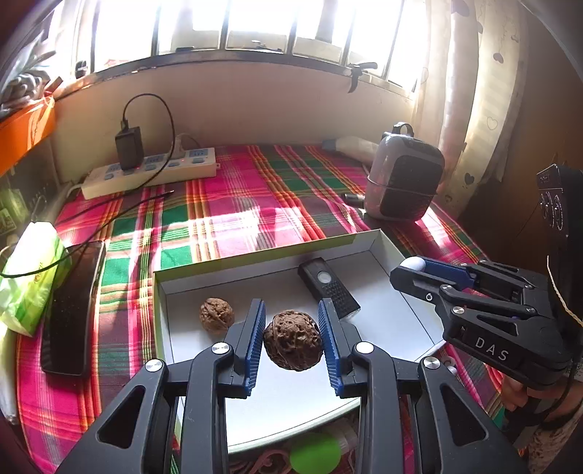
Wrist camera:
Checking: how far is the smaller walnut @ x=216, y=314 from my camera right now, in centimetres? 15.9 centimeters
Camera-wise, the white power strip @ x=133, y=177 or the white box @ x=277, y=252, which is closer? the white box
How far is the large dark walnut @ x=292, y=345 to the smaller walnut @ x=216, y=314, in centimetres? 8.8 centimeters
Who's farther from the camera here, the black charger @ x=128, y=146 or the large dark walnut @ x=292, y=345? the black charger
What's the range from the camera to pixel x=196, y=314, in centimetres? 17.7 centimeters
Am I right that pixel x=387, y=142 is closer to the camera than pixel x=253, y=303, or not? no
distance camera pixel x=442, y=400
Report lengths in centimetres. 4.4 centimeters
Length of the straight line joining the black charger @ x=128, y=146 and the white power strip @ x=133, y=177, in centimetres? 5.3 centimeters
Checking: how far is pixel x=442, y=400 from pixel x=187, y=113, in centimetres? 50.8 centimeters
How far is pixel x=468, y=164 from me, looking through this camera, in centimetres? 61.6 centimeters
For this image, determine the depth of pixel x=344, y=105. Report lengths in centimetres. 45.7 centimeters
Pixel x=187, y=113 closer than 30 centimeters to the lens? no
